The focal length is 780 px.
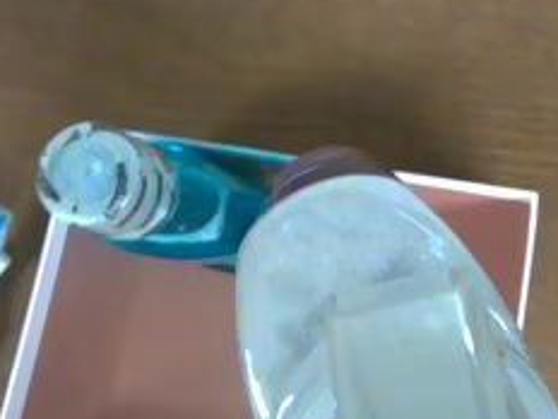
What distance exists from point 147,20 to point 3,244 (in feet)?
0.457

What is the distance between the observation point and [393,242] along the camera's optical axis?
0.437ft

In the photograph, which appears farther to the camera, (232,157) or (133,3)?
(133,3)

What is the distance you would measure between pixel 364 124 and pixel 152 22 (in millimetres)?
132

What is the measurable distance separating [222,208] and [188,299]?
5.70 inches

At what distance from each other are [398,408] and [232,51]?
37.1 cm

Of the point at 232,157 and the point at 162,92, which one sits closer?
the point at 232,157

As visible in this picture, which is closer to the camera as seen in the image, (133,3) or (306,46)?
(306,46)

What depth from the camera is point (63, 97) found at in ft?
1.488

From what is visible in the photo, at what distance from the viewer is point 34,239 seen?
0.443 metres

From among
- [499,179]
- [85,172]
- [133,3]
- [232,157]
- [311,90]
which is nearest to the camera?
[85,172]

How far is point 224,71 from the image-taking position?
43.5cm

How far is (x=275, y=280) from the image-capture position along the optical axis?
0.460ft

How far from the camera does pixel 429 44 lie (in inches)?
16.15

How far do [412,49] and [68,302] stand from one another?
0.683ft

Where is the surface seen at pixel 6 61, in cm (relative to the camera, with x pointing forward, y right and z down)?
(46.5, -14.6, -8.2)

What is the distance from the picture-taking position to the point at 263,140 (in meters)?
0.423

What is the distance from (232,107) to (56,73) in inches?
3.95

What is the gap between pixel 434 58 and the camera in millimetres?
408

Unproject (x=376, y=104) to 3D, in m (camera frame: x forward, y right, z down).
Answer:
(0.412, 0.052, -0.055)

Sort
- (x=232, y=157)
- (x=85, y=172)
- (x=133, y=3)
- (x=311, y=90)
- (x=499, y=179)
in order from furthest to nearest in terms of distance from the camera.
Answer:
(x=133, y=3), (x=311, y=90), (x=499, y=179), (x=232, y=157), (x=85, y=172)

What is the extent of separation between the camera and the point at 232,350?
407mm

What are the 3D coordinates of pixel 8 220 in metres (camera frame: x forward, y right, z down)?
(0.417, -0.128, 0.005)
